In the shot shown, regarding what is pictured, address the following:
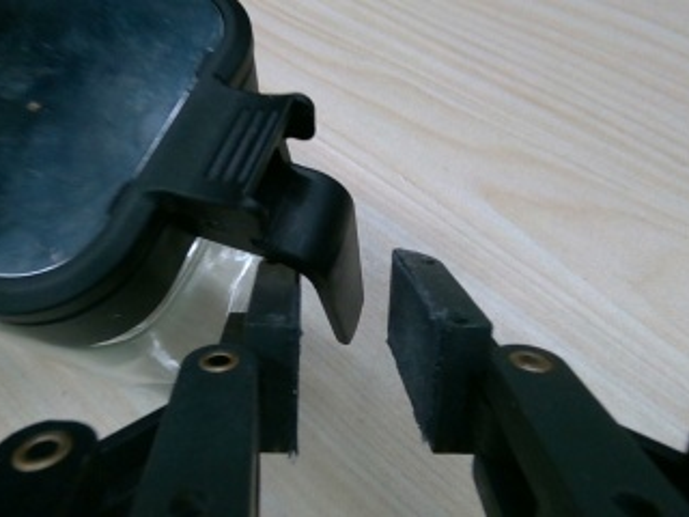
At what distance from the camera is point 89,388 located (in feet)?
0.458

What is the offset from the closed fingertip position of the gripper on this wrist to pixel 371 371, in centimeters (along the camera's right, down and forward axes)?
(0.9, 2.9, 3.4)

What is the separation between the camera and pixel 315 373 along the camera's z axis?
0.146 m

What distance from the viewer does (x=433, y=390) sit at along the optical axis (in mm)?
75

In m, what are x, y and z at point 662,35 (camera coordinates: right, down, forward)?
(0.139, -0.098, 0.217)

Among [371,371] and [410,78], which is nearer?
[371,371]

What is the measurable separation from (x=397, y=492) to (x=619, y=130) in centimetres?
16.0

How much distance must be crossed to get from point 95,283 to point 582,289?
5.91 inches

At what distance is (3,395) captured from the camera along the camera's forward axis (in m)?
0.137

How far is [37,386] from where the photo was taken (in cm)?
13.9

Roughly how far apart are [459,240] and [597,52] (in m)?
0.116

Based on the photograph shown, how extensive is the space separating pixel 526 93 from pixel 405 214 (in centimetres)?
7.9

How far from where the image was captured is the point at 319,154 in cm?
18.2

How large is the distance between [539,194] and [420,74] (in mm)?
71

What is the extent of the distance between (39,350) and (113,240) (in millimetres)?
103

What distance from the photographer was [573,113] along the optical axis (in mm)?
196

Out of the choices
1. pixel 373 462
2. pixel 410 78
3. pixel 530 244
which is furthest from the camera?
pixel 410 78

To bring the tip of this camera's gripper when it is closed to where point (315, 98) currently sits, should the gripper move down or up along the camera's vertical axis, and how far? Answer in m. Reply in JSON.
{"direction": "up", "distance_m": 0.073}

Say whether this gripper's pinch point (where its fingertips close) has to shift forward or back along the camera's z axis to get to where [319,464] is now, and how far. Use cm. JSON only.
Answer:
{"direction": "forward", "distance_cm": 2.2}

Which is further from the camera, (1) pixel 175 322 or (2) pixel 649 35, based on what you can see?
(2) pixel 649 35

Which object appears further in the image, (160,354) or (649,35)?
(649,35)

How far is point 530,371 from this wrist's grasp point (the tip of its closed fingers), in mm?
52

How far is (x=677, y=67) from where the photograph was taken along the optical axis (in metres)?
0.209

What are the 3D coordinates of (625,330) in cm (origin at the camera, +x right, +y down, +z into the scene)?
(8.9, 2.3, 15.7)

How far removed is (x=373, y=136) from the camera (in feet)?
0.611

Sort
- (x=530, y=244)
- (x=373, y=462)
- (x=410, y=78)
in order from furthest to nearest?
(x=410, y=78) > (x=530, y=244) > (x=373, y=462)

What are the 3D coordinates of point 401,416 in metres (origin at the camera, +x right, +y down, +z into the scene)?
(0.017, 0.047, 0.141)
